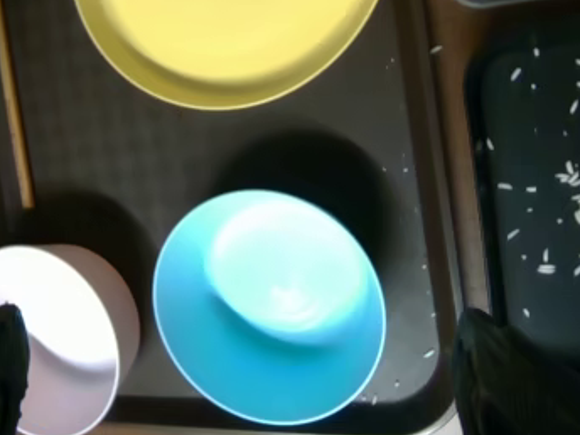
L/R of the black tray at (134, 157) w.r.t. gripper - left
fingertip plane to the light blue bowl at (265, 292) - 7.2 inches
planar TCP move to the small white bowl at (75, 390) - left 4.1 inches, down 8.5 inches
forward reach from the jaw tips to the black tray at (134, 157) - 9.3 inches
